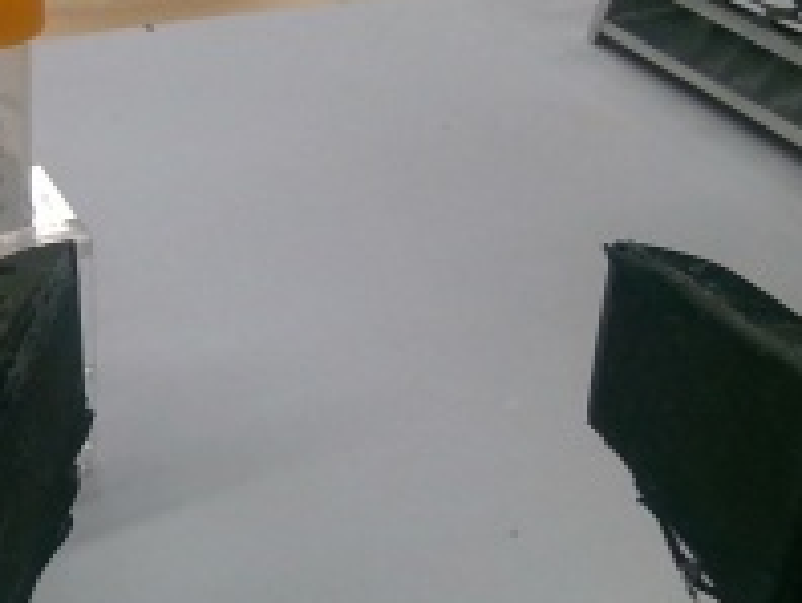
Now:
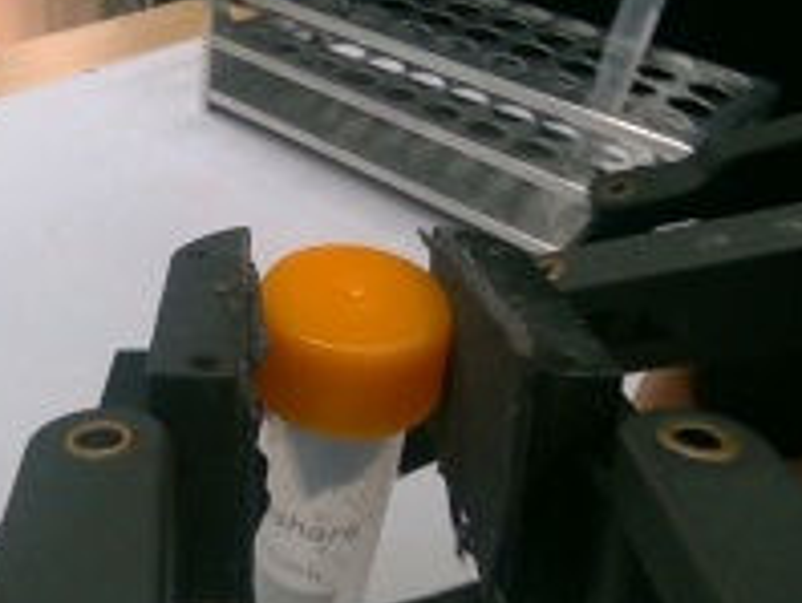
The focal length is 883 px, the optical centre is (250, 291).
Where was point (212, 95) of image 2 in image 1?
[605, 26]
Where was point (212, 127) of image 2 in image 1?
[600, 60]
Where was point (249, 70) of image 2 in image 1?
[659, 5]
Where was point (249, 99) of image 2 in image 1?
[648, 35]
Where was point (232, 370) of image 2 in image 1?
on the gripper
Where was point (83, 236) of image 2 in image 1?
[478, 140]
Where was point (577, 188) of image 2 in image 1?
out of view
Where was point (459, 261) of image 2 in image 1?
on the gripper
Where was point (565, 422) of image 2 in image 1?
on the gripper
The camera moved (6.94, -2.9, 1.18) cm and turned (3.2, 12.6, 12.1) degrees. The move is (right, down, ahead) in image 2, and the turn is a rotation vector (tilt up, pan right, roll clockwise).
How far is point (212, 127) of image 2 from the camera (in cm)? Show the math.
Same point in image 1: (600, 60)
Lens distortion: small
Without the rotation = (600, 60) rotated by (-3.2, -12.6, -12.1) degrees = (342, 79)
Parallax in x = 342 - 212 = 130 px
Pixels from centre = 342 - 250 = 92 px
Depth = (focal length · move right - pixels from centre · move ahead) / parallax = (883 · 6.94 - 92 · 1.18) / 130 = (6128.02 - 108.56) / 130 = 6019.46 / 130 = 46.3 cm
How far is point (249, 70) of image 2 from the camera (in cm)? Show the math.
Same point in image 1: (659, 5)
Lens distortion: small
Without the rotation = (659, 5) rotated by (-3.2, -12.6, -12.1) degrees = (382, 22)
Parallax in x = 382 - 249 = 133 px
Pixels from centre = 382 - 250 = 132 px
Depth = (focal length · move right - pixels from centre · move ahead) / parallax = (883 · 6.94 - 132 · 1.18) / 133 = (6128.02 - 155.76) / 133 = 5972.26 / 133 = 44.9 cm
